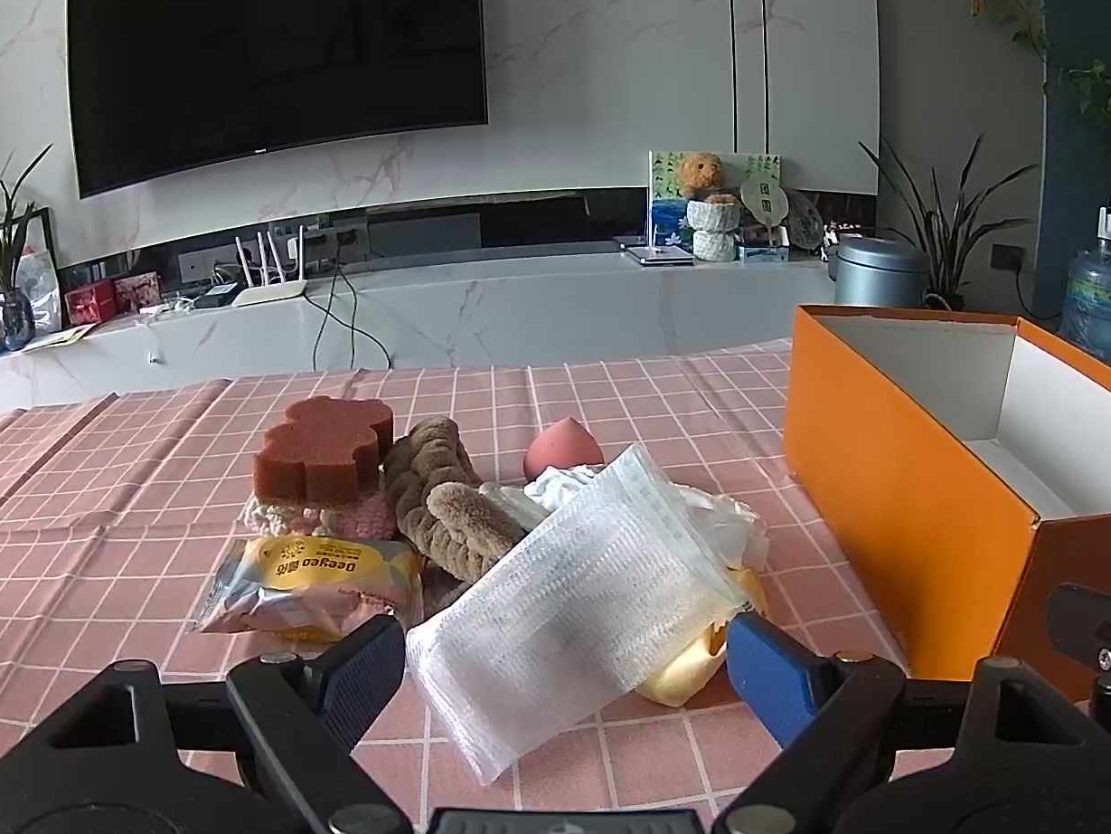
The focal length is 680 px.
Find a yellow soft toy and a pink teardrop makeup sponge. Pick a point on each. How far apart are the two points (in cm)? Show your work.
Yellow soft toy: at (689, 671), depth ≈ 26.4 cm
Pink teardrop makeup sponge: at (563, 446), depth ≈ 43.2 cm
Difference across the image ≈ 10.8 cm
Depth difference = 43.2 - 26.4 = 16.8 cm
Straight-line distance = √(difference across the image² + depth difference²) = √(10.8² + 16.8²) = 20.0 cm
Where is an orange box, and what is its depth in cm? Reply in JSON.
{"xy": [980, 467], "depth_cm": 23.2}
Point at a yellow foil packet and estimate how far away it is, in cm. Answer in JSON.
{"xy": [307, 589], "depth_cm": 32.2}
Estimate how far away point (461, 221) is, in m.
1.740
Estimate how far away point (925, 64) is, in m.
1.586
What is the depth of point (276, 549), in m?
0.353
